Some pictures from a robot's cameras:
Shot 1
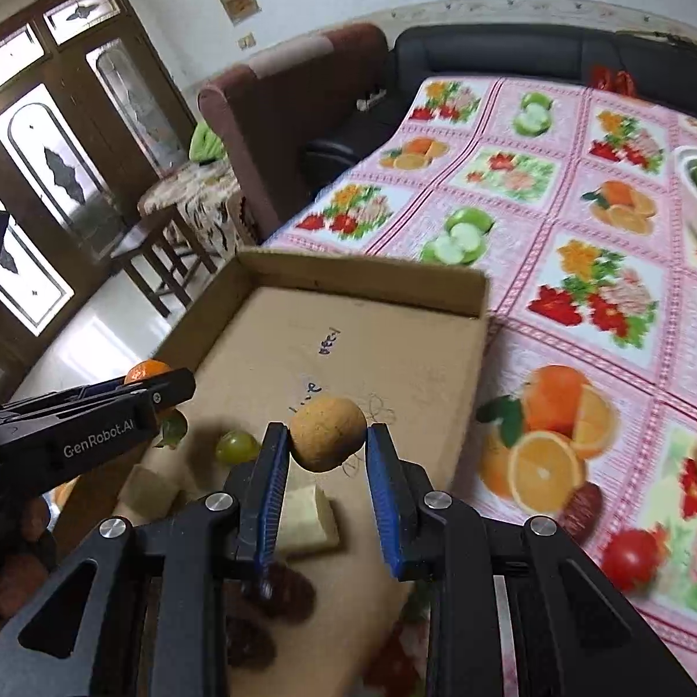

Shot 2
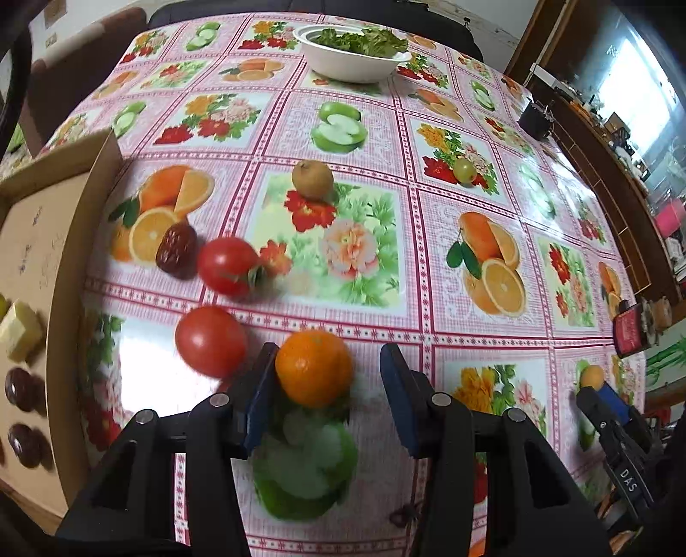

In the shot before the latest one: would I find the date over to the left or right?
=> right
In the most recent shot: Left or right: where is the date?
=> left
